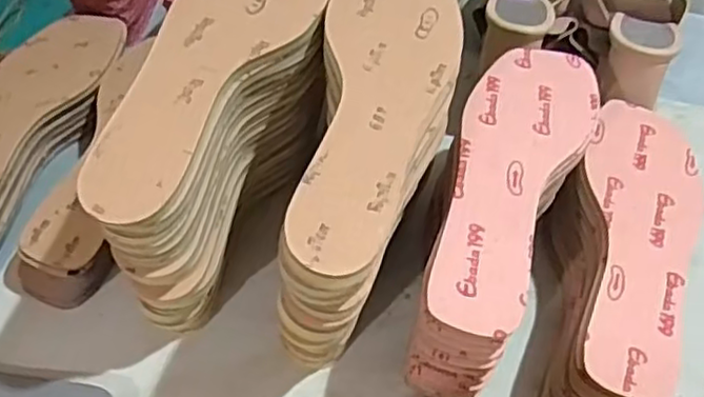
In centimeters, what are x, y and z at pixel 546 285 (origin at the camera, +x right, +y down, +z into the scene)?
(15.9, 7.1, 56.9)

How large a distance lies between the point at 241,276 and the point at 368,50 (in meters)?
0.23

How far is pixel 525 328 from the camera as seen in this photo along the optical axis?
53.6cm

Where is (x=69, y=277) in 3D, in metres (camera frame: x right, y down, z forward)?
(-0.208, 0.058, 0.517)

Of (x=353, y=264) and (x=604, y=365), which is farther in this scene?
(x=604, y=365)

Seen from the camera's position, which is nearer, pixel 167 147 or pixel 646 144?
pixel 167 147

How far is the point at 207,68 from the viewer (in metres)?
0.41

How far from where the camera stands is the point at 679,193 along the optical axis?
505 millimetres

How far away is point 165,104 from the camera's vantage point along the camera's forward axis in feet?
1.27

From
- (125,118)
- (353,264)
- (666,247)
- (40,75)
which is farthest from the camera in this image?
(40,75)

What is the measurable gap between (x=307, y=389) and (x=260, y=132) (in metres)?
0.19

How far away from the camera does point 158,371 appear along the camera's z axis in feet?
1.71

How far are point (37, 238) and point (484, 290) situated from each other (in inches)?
13.00

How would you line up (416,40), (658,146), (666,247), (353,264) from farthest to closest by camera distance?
(658,146) > (666,247) > (416,40) > (353,264)

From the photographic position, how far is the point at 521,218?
429 mm

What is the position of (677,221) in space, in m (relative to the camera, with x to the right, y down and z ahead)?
(0.230, 0.016, 0.493)

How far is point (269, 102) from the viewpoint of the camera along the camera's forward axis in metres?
0.47

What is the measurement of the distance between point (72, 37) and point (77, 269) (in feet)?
0.75

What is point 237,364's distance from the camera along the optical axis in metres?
0.53

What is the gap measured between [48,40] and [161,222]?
34.7 centimetres

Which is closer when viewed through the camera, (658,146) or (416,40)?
(416,40)

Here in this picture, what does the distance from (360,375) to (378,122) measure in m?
0.22

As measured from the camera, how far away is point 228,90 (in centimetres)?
41.0
